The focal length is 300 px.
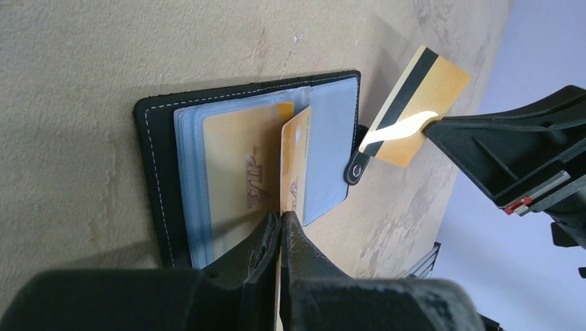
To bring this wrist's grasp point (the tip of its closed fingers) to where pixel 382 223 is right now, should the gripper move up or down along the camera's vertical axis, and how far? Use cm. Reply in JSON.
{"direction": "down", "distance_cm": 4.1}

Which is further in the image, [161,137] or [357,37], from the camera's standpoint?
[357,37]

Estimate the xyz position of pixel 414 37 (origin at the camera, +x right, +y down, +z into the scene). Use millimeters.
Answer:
(108, -121, 273)

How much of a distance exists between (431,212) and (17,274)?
1.933 ft

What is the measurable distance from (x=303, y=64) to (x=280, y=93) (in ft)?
0.097

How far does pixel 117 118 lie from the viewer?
101mm

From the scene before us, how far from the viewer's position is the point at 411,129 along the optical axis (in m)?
0.231

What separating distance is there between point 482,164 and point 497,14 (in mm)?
452

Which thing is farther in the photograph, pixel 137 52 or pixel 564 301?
pixel 564 301

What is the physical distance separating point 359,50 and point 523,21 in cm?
64.0

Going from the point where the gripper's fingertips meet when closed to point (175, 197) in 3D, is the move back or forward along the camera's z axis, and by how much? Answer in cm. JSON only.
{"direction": "back", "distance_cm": 2.9}

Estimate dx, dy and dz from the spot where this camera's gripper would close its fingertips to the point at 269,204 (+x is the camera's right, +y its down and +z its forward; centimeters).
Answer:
(-0.8, -0.5, 1.9)

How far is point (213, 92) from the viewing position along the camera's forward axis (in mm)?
122

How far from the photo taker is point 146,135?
10.4 cm

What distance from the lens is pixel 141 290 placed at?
31 millimetres

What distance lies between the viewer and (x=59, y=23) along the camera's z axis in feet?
0.273

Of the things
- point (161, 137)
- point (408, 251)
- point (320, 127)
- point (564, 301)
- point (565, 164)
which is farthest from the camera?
point (564, 301)

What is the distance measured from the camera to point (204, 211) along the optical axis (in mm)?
132

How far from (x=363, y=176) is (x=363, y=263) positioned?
0.430ft

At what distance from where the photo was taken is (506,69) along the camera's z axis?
635mm

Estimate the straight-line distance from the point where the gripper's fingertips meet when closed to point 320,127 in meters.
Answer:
0.064

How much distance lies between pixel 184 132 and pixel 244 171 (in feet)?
0.131

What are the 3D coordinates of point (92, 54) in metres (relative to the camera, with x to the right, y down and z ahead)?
(-0.063, -0.035, 0.091)

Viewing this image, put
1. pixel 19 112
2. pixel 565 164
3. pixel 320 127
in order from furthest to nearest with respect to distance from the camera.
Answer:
pixel 565 164 > pixel 320 127 > pixel 19 112

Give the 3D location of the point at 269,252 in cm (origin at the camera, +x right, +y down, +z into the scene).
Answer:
(-0.9, 2.6, 9.2)

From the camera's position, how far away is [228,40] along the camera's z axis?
0.413ft

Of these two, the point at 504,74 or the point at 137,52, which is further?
the point at 504,74
